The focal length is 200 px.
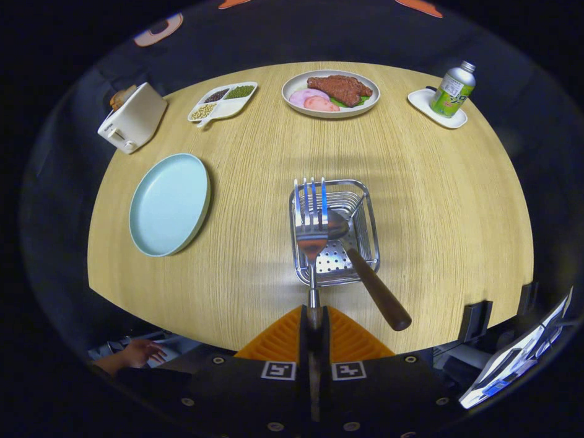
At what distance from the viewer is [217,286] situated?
0.28 m

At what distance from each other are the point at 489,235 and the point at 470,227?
0.166ft

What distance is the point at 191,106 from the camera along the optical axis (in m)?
0.44

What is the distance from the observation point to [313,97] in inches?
13.07

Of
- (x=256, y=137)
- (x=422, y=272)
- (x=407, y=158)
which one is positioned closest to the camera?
(x=422, y=272)

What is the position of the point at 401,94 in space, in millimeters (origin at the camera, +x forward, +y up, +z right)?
(326, 332, 234)

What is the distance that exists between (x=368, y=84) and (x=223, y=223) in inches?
16.93

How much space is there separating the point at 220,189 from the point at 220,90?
367 mm

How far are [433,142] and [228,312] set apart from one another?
1.577 ft

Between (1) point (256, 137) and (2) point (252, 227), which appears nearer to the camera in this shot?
(2) point (252, 227)

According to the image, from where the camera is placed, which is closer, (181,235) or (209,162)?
(181,235)

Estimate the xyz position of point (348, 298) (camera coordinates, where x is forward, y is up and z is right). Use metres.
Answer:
(0.246, -0.122, 0.074)

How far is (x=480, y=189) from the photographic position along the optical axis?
0.24 m

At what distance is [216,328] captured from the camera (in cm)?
26.6

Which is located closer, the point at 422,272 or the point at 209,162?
the point at 422,272

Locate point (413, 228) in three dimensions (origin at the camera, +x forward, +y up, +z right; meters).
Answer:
(0.254, -0.015, 0.173)

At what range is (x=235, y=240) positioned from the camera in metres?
0.30

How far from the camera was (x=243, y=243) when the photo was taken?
11.53 inches

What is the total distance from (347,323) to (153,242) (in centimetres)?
35.6

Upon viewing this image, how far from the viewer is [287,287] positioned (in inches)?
10.42

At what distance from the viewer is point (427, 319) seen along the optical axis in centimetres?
21.2

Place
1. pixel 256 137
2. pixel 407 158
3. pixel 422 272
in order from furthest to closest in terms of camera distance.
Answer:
pixel 256 137
pixel 407 158
pixel 422 272

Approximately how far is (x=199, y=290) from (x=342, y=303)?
0.730 feet
